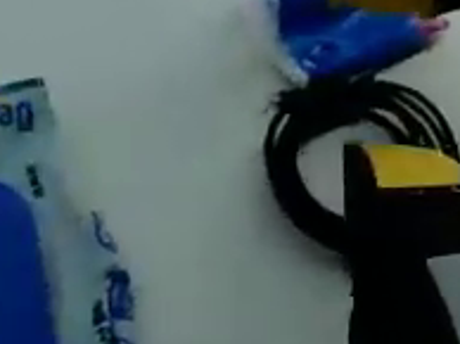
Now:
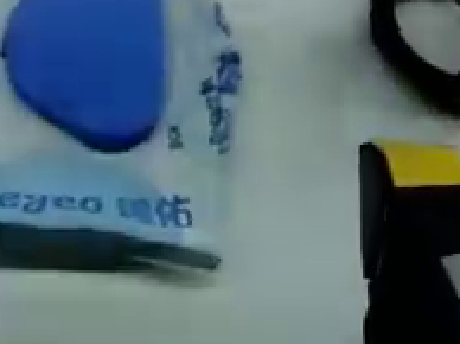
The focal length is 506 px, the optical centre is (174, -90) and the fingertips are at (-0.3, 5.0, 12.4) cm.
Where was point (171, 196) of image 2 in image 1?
out of view
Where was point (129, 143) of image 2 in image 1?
out of view
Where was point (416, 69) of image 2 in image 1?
[328, 229]
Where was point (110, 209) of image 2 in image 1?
out of view
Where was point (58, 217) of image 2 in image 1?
out of view
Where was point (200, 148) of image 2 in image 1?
out of view
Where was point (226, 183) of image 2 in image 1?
out of view
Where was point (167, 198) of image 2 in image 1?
out of view
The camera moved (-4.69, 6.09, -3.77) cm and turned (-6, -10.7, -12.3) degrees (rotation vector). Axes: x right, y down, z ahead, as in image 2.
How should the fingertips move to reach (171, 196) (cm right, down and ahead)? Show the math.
In image 1: out of view, so can't triangulate
Depth ≈ 16.6 cm
Right of the camera ≈ -0.1 cm
Down from the camera ≈ 10.6 cm
Offset = (right, down, depth) - fingertips = (-0.1, 10.6, 16.6) - (-0.3, 5.0, 12.4) = (0.2, 5.6, 4.2) cm
If I closed now, would that point be between the fingertips? no
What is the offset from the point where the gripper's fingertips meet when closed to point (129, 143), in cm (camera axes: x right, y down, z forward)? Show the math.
In image 1: out of view, so can't triangulate
Depth ≈ 18.4 cm
Right of the camera ≈ -1.8 cm
Down from the camera ≈ 9.2 cm
Offset = (right, down, depth) - fingertips = (-1.8, 9.2, 18.4) - (-0.3, 5.0, 12.4) = (-1.5, 4.2, 6.0) cm
If I closed now, would that point be between the fingertips? no
